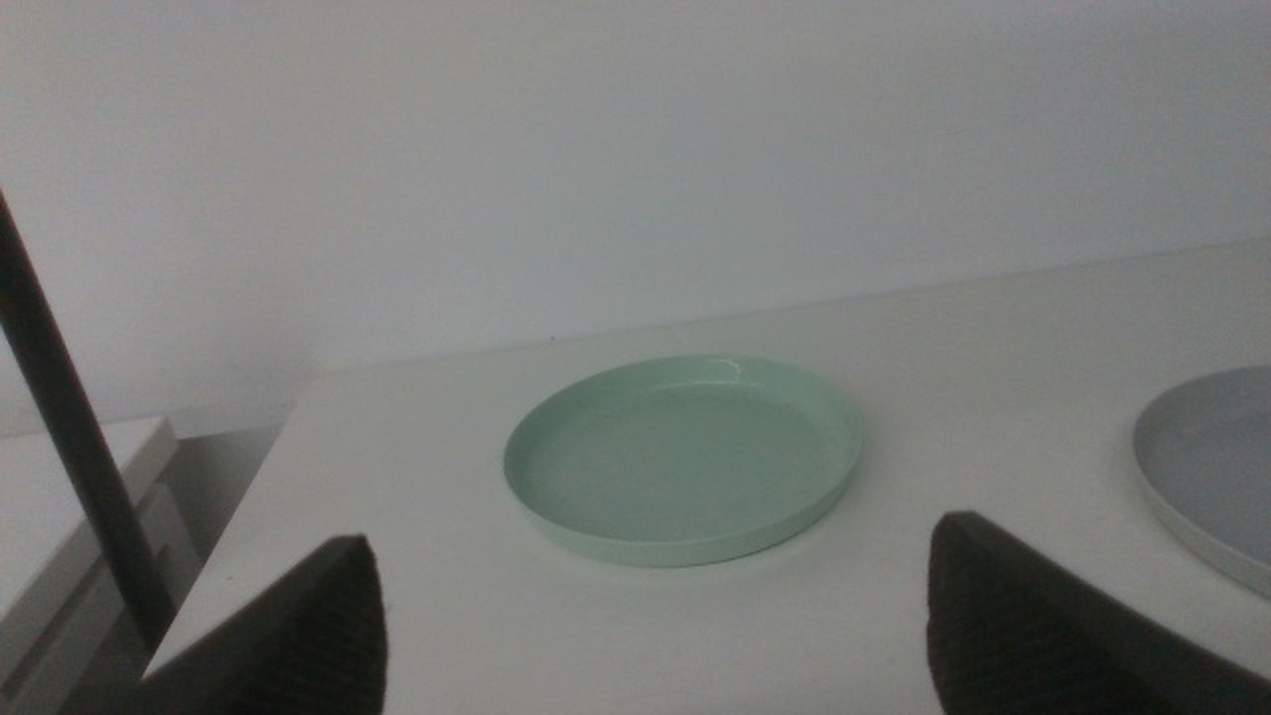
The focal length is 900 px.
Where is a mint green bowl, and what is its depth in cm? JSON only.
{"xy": [684, 455], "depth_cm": 47.0}
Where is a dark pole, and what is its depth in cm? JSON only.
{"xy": [72, 437], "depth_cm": 38.8}
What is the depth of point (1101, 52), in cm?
56.6
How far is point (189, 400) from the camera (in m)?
0.643
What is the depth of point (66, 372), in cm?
38.3
